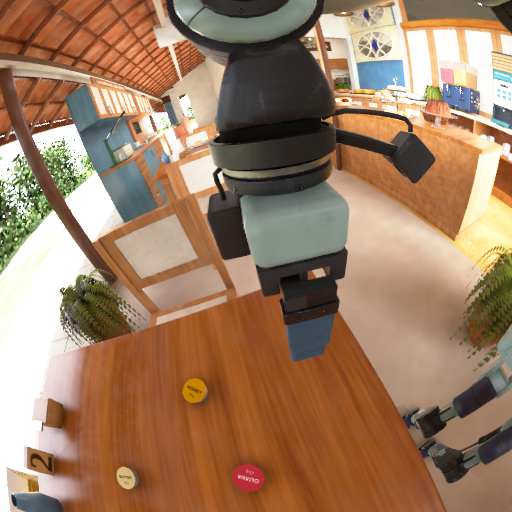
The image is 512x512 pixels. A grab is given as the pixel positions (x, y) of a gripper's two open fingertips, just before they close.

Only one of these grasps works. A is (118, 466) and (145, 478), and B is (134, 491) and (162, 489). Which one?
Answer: A

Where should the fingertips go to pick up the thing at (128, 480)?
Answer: [[127, 462], [134, 493]]

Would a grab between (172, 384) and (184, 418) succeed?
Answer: No

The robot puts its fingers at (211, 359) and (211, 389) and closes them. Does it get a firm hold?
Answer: No

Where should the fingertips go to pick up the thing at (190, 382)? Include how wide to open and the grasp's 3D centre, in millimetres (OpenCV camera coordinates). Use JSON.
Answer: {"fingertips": [[189, 407], [205, 376]], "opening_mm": 66, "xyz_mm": [-101, 235, 319]}

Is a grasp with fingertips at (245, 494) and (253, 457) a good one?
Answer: Yes

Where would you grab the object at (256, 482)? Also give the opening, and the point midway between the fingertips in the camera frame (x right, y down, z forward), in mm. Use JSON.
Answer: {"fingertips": [[238, 460], [263, 493]], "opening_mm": 66, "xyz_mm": [-8, 314, 198]}

